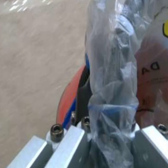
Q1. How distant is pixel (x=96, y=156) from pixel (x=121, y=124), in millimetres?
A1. About 21 mm.

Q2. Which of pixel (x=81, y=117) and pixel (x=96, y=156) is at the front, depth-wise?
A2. Pixel (x=96, y=156).

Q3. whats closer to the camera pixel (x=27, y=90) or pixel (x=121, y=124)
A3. Pixel (x=121, y=124).

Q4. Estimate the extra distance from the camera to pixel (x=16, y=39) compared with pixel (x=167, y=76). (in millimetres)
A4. About 206 mm.

